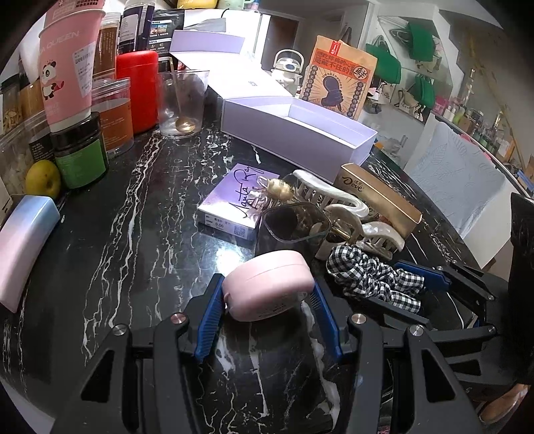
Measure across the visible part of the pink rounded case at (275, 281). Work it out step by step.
True size ~ 4.6 cm
Endpoints: (226, 303), (309, 267)
Size in pixels = sqrt((309 - 226)**2 + (303 - 267)**2) = 90 px
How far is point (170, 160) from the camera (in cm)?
23.4
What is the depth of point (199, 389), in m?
0.08
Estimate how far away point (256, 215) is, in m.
0.17
